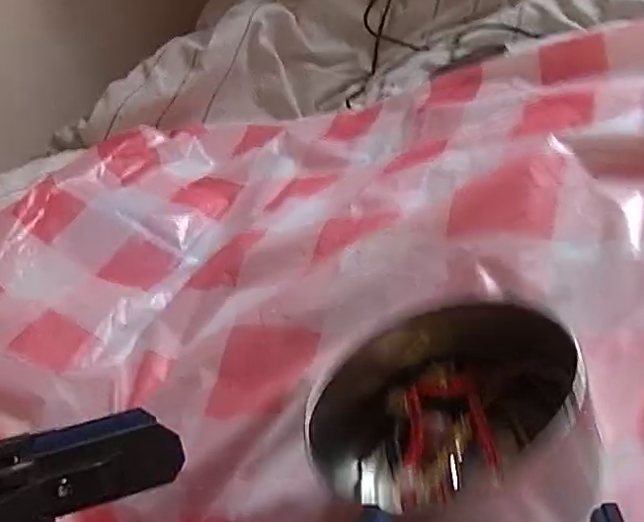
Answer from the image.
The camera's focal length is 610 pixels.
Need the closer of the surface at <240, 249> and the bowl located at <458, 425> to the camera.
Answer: The bowl located at <458, 425>
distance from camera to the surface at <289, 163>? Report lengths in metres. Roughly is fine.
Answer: 0.58 metres
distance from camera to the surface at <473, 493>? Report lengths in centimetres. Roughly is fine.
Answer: 16 centimetres
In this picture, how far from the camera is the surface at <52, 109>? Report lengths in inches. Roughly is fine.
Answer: 32 inches
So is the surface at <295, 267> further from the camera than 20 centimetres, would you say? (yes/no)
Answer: Yes
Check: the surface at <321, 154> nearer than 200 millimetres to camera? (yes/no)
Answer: No
